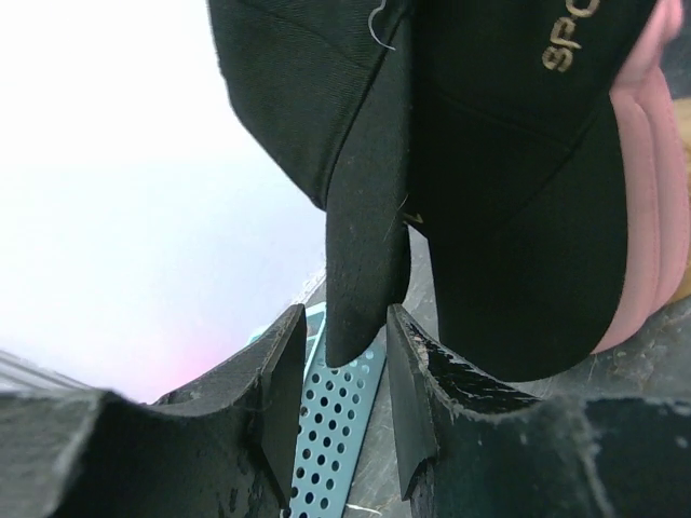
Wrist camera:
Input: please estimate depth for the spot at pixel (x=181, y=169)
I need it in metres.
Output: about 0.607 m
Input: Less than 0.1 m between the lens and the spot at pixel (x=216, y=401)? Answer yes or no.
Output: yes
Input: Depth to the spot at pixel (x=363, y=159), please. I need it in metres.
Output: about 0.150 m
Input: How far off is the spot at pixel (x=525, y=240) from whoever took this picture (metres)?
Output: about 0.196 m
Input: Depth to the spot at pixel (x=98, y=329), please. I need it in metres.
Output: about 0.714 m
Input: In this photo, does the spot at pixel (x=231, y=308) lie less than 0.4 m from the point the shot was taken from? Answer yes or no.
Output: no
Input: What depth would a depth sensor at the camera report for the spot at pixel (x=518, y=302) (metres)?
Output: about 0.210 m
